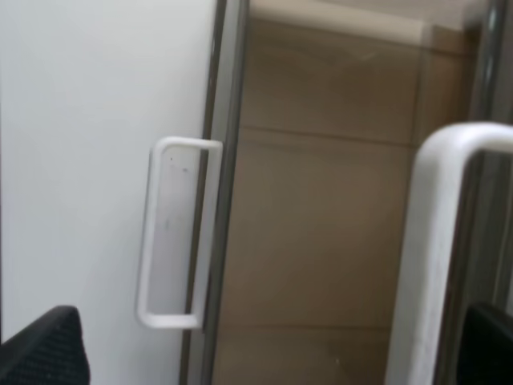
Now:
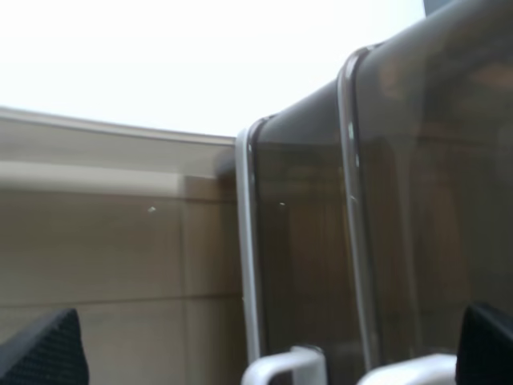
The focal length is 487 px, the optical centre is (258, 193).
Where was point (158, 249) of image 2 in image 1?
[395, 96]
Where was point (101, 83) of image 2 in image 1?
out of view
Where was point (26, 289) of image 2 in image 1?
[284, 116]
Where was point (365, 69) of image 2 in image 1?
out of view
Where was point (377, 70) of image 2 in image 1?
out of view
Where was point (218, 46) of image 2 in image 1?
out of view
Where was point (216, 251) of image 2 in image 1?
[448, 106]
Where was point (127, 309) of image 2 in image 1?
[361, 148]
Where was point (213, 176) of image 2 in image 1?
[460, 28]
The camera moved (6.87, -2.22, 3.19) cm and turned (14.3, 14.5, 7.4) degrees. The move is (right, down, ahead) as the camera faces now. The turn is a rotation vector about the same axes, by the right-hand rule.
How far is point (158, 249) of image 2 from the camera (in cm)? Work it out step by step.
Same point in image 1: (395, 96)
Lens distortion: small
With the camera's turn undone = (395, 96) rotated by (-14.3, -14.5, -7.4) degrees = (262, 212)
Parallax in x = 262 - 158 = 104 px
Pixels from centre = 262 - 258 = 4 px
Depth = (focal length * move right - pixels from centre * move ahead) / parallax = (487 * 6.87 - 4 * 3.19) / 104 = (3345.69 - 12.76) / 104 = 3332.93 / 104 = 32.0 cm
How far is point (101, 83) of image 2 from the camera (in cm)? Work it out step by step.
Same point in image 1: out of view, so can't triangulate
Depth ≈ 31.7 cm
